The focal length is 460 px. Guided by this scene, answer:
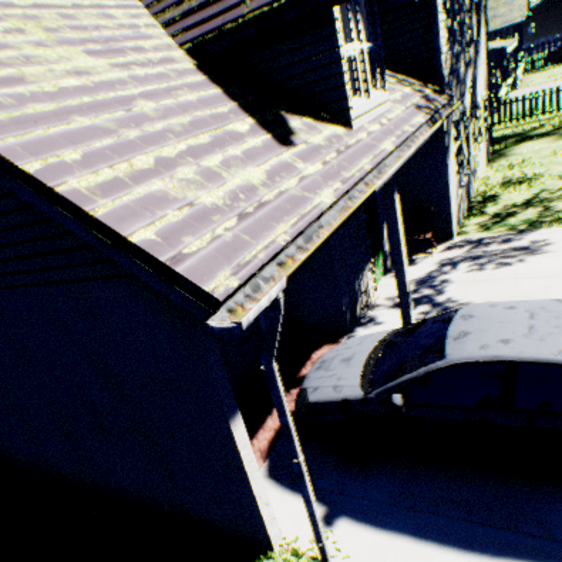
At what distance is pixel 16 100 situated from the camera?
13.2ft

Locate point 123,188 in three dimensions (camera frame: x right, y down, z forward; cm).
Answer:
(-127, -72, 360)

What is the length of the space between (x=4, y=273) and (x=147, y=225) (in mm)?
2671

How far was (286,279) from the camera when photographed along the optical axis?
3.49m

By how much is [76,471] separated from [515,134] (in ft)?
79.1

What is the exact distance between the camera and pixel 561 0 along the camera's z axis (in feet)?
273

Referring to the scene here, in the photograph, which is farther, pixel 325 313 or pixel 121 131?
pixel 325 313

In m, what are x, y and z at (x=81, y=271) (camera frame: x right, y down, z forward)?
(-1.96, -0.09, 4.29)

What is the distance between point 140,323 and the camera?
13.9ft

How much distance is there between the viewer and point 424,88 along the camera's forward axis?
10989 millimetres

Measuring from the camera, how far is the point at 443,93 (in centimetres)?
1126

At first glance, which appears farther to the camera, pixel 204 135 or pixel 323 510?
pixel 323 510

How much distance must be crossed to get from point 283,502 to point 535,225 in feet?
33.2

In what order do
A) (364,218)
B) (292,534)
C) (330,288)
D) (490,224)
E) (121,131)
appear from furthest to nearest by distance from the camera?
(490,224) → (364,218) → (330,288) → (292,534) → (121,131)

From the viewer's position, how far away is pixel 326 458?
6.21 meters

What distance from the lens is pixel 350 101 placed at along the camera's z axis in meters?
6.84

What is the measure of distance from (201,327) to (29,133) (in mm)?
2171

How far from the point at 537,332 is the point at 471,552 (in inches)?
93.1

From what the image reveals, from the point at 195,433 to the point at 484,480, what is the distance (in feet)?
11.2

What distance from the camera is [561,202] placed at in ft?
44.4

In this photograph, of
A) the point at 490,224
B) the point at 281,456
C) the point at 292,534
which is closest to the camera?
the point at 292,534

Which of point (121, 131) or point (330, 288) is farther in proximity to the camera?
point (330, 288)

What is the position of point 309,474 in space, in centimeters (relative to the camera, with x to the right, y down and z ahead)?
(37, 263, 599)
